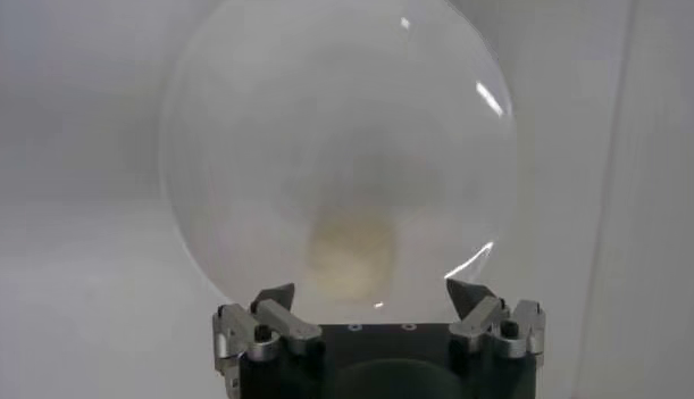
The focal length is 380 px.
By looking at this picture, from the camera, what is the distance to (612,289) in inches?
17.31

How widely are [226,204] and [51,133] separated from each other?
0.132 meters

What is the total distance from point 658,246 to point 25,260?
651 mm

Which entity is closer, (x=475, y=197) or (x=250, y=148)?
(x=250, y=148)

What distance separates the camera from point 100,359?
29.2 centimetres

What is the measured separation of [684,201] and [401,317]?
405 millimetres

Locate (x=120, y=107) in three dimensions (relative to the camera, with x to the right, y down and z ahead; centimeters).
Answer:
(-17.0, -6.9, 28.5)

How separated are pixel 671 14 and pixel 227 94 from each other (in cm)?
50.7

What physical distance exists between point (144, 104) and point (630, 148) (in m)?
0.507

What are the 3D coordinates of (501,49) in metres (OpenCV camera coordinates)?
(0.154, -0.150, 0.369)

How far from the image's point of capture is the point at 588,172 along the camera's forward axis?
16.26 inches

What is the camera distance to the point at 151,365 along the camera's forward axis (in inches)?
11.91

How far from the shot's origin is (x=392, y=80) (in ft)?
1.098

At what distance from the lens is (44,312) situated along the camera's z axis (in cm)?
28.1

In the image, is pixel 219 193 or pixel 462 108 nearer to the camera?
pixel 219 193

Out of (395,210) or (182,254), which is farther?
(395,210)

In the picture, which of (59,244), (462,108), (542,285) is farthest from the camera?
(542,285)

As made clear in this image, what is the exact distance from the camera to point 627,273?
0.445 meters

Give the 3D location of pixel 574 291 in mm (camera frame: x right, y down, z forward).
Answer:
(263, 106, 422)

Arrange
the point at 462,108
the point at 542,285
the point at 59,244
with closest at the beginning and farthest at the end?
1. the point at 59,244
2. the point at 462,108
3. the point at 542,285

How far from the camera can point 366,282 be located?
34.6cm

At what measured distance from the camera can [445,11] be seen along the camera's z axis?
1.072 ft

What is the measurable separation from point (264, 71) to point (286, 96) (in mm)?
26
